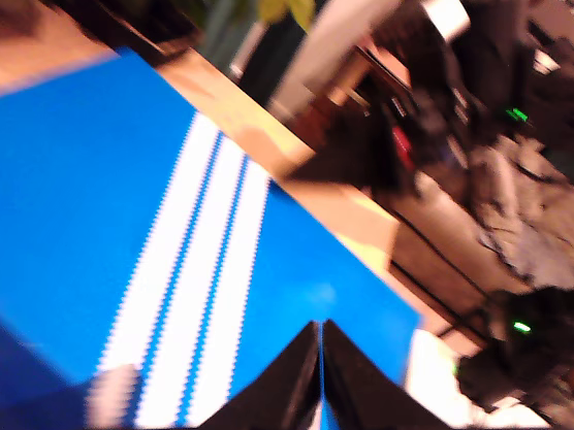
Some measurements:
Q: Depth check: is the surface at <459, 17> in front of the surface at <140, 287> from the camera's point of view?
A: no
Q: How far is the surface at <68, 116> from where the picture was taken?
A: about 30.0 cm
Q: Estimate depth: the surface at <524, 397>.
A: about 48.8 cm
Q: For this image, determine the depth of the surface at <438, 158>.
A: about 31.2 cm
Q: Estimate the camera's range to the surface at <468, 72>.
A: about 34.7 cm
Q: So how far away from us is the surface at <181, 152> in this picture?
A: about 34.1 cm
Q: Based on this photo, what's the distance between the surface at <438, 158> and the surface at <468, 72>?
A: about 8.3 cm
